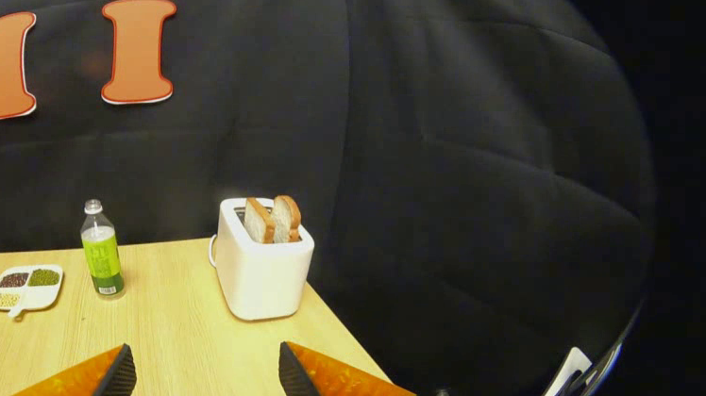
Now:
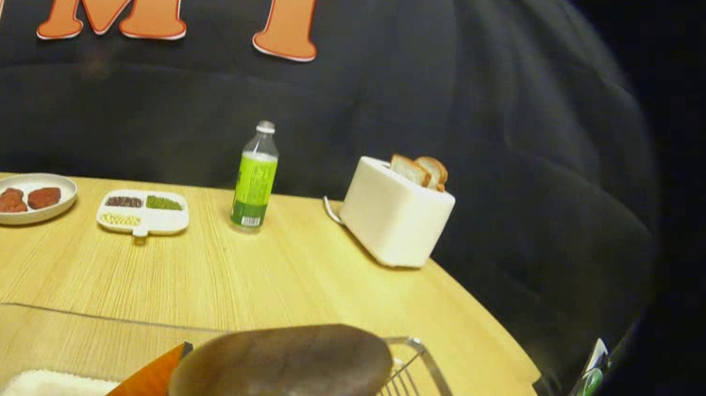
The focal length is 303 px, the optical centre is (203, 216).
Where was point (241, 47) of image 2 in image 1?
[94, 103]
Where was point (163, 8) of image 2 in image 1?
[11, 84]
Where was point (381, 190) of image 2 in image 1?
[229, 246]
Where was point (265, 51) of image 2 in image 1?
[116, 102]
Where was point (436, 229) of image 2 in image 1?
[295, 278]
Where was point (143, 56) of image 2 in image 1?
[8, 135]
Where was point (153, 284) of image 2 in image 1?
[20, 359]
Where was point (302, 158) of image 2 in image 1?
[180, 203]
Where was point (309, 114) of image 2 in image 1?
[179, 155]
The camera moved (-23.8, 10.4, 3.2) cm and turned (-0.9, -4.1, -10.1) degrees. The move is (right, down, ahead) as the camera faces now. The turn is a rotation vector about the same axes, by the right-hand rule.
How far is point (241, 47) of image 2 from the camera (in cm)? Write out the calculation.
Same point in image 1: (94, 103)
Lens distortion: too large to triangulate
Estimated depth ≈ 58.3 cm
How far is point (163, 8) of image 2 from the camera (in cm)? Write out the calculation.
Same point in image 1: (11, 84)
Lens distortion: too large to triangulate
Estimated depth ≈ 52.4 cm
